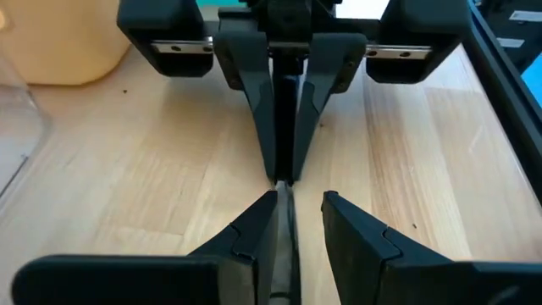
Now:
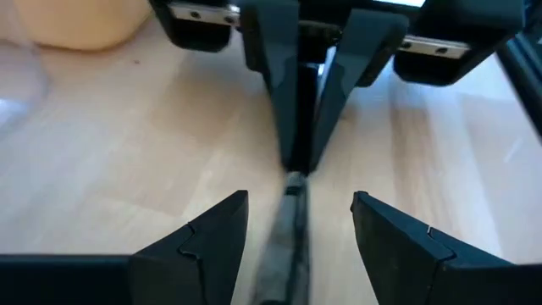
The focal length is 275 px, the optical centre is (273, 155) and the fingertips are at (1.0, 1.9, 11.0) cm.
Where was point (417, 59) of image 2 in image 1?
[386, 62]
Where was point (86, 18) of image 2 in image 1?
[74, 57]
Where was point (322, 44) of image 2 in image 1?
[297, 58]
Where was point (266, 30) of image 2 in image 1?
[238, 60]
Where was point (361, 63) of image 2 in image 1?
[328, 79]
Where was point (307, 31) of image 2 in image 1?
[281, 52]
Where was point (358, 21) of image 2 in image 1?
[320, 43]
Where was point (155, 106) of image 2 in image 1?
[149, 133]
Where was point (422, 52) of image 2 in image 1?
[388, 57]
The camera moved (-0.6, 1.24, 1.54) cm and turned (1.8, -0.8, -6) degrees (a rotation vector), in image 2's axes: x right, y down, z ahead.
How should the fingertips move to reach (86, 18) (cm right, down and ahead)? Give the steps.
Match in image 1: (74, 57)
Lens distortion: small
Corrected for the turn = (74, 57) rotated by (-1.8, 0.8, 6) degrees = (93, 48)
Shift in y = 48 − 18 = 30 px
Pixels from centre = 48 − 155 = -107 px
Depth = (focal length × move down − pixels from centre × move ahead) ÷ shift = (275 × 1.24 − (-107) × 1.54) ÷ 30 = (341 − (-164.78)) ÷ 30 = 505.78 ÷ 30 = 16.9 cm
Right of the camera ≈ -11.7 cm
Down from the camera ≈ -8.5 cm
From the fingertips = (right, down, depth) − fingertips = (-11.7, -8.5, 16.9) − (1.0, 1.9, 11.0) = (-12.7, -10.4, 5.9) cm
Would closing now pinch that exact spot? no
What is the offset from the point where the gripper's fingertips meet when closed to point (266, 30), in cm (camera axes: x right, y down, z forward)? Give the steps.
Match in image 1: (238, 60)
Lens distortion: small
Corrected for the turn = (238, 60) rotated by (-1.8, 0.8, 6) degrees = (252, 67)
Shift in y = 67 − 30 = 37 px
Pixels from centre = 67 − 155 = -88 px
Depth = (focal length × move down − pixels from centre × move ahead) ÷ shift = (275 × 1.24 − (-88) × 1.54) ÷ 37 = (341 − (-135.52)) ÷ 37 = 476.52 ÷ 37 = 12.9 cm
Right of the camera = (x − centre x) × depth ÷ focal length = (266 − 273) × 12.9 ÷ 275 = -0.3 cm
Down from the camera = (y − centre y) × depth ÷ focal length = (30 − 155) × 12.9 ÷ 275 = -5.9 cm
From the fingertips = (right, down, depth) − fingertips = (-0.3, -5.9, 12.9) − (1.0, 1.9, 11.0) = (-1.3, -7.8, 1.9) cm
Would closing now pinch that exact spot? no
